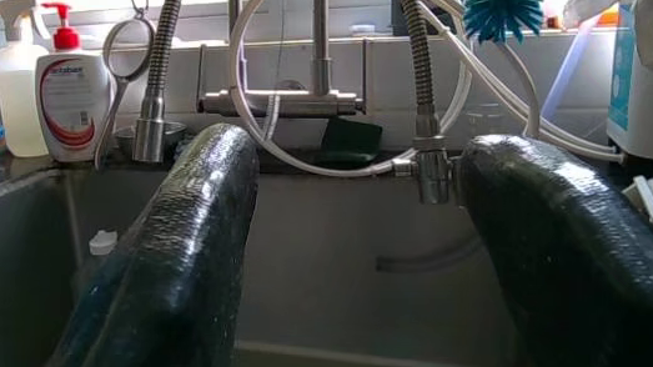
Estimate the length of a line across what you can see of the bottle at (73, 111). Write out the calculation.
Real size: about 16.1 cm
Edge pixels: (73, 29), (73, 161)
Size in pixels = 161 - 29 = 132 px
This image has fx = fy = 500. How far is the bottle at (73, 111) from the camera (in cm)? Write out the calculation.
Depth = focal length * real size / size in pixels = 500 * 16.1 / 132 = 61.0 cm
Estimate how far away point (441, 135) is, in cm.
38.9
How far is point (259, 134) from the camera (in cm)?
53.1
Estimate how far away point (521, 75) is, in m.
0.405
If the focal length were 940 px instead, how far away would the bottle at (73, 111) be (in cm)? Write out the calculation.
Depth = focal length * real size / size in pixels = 940 * 16.1 / 132 = 114.7 cm
